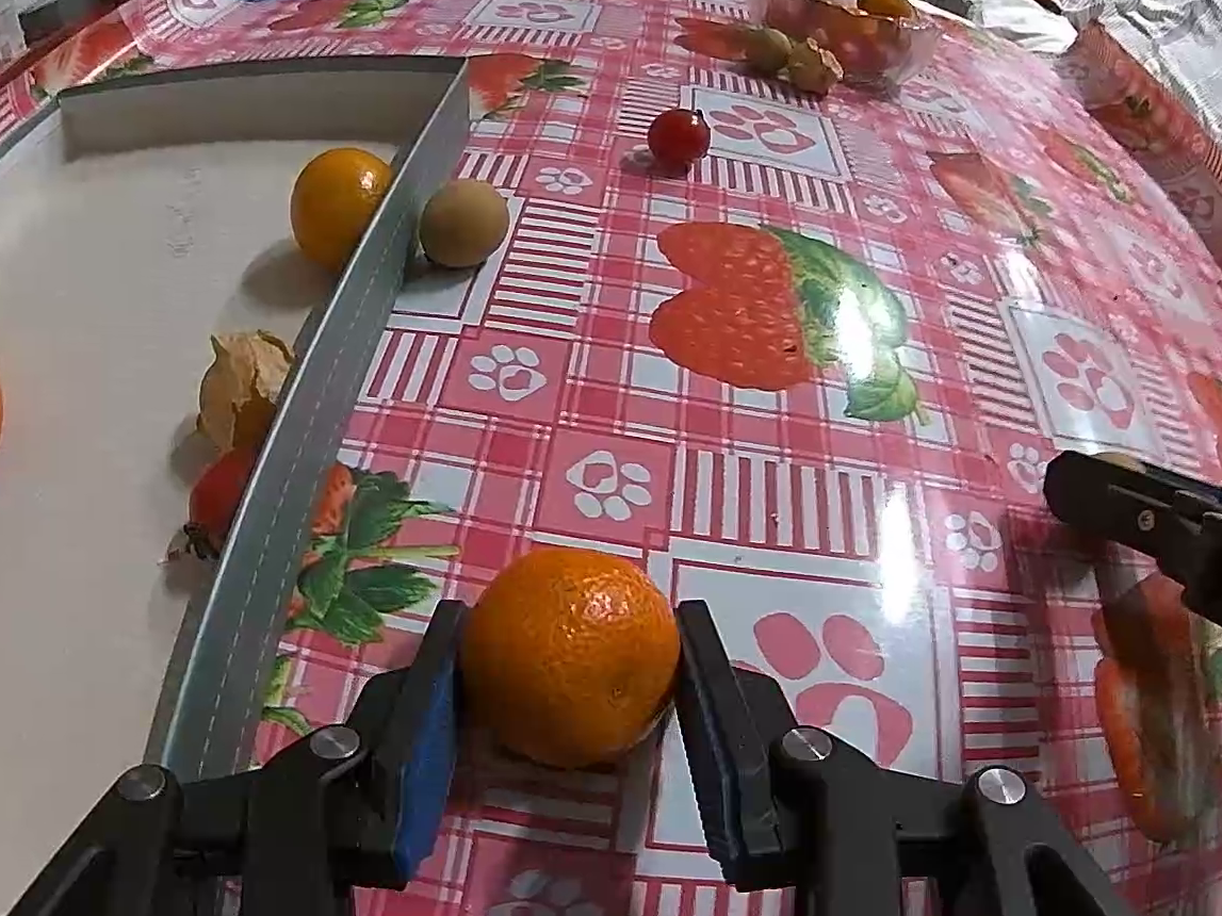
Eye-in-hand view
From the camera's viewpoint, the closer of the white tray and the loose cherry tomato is the white tray.
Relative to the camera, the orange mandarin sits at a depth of 9.4 centimeters.
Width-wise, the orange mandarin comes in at 3.5 centimeters.
